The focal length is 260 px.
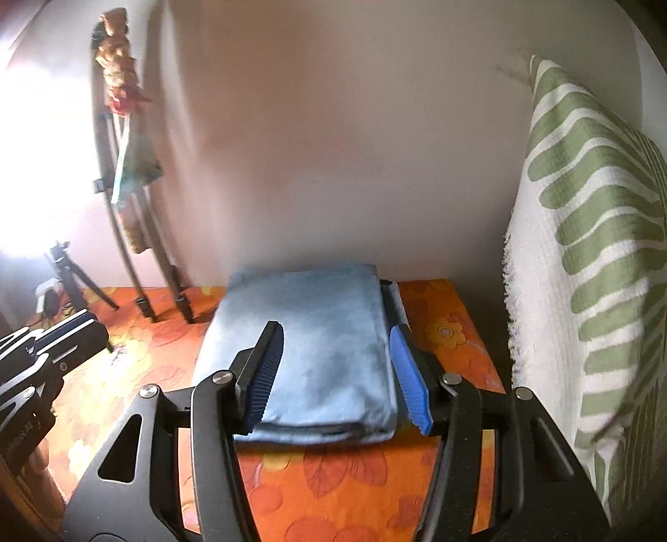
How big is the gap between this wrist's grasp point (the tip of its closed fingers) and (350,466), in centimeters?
18.8

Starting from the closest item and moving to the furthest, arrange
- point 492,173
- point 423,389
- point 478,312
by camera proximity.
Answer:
point 423,389 → point 492,173 → point 478,312

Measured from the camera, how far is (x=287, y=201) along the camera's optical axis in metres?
0.368

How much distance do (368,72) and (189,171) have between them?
29.4cm

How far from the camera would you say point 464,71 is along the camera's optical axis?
250 millimetres

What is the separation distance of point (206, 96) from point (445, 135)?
34.4 centimetres

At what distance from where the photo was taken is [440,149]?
32.3cm

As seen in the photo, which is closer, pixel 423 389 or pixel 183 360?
pixel 423 389

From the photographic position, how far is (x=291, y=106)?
0.290 m

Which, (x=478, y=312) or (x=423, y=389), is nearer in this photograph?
(x=423, y=389)

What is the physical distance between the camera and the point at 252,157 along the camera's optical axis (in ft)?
1.070

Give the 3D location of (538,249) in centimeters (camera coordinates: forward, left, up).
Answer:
(25.3, -25.9, 2.2)

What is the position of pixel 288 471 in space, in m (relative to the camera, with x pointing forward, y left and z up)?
(0.201, 0.049, -0.213)

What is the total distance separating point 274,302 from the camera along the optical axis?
363 millimetres

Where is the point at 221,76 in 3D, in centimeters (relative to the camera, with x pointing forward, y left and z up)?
(25.3, 15.5, 26.0)

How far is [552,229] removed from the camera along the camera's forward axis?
22.8 centimetres

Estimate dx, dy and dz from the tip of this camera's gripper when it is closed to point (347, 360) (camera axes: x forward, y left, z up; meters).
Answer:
(0.143, -0.012, -0.067)

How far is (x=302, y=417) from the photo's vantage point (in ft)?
0.718

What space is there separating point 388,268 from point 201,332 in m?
0.329

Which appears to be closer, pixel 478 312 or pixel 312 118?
pixel 312 118

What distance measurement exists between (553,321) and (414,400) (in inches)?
11.10

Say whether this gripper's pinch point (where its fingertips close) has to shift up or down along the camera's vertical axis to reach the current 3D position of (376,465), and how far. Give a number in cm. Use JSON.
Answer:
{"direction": "down", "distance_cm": 17.0}

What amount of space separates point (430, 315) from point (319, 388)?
0.222 m

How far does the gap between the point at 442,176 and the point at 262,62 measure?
0.306 m

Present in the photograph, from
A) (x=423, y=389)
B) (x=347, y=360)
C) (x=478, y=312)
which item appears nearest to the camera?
(x=423, y=389)

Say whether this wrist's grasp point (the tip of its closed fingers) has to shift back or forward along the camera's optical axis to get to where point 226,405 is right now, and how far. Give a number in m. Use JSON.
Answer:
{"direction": "back", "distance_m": 0.066}

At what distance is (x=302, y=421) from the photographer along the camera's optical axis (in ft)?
0.704
